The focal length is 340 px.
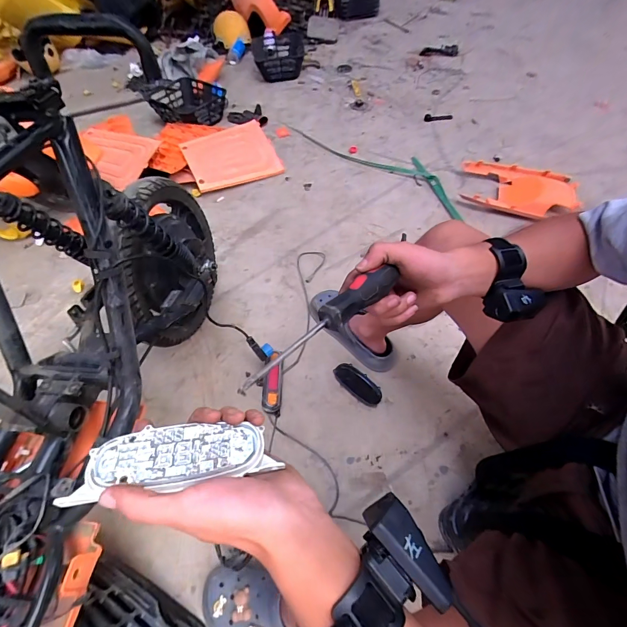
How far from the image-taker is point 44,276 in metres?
1.10

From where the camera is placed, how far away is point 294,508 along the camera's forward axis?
227 mm

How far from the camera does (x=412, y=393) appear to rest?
811 mm

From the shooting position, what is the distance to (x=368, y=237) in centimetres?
112.1

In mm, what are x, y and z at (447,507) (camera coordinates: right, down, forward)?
(264, 383, 663)

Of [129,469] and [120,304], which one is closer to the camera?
[129,469]

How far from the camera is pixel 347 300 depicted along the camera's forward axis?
1.028 feet

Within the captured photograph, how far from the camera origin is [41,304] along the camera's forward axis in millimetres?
1039

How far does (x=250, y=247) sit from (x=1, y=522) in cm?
87.6

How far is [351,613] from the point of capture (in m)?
0.20

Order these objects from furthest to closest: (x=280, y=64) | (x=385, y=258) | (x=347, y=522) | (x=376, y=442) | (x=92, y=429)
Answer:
1. (x=280, y=64)
2. (x=376, y=442)
3. (x=347, y=522)
4. (x=92, y=429)
5. (x=385, y=258)

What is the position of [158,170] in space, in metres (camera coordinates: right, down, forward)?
(-0.604, -0.557, 1.311)

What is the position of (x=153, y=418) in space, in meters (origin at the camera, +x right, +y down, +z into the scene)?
(-0.391, 0.255, 0.818)

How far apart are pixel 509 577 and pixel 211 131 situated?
1.69 m

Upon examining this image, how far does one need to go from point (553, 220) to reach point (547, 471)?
0.980 feet

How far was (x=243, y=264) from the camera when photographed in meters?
1.08

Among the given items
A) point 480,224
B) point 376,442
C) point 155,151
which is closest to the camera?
point 376,442

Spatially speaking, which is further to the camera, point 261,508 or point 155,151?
point 155,151

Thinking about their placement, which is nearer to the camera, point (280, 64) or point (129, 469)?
point (129, 469)

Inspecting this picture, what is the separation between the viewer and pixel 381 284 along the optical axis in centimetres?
33.4

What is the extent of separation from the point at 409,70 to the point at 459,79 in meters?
0.34

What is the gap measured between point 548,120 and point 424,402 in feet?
4.79

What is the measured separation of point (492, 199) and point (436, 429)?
0.82 m
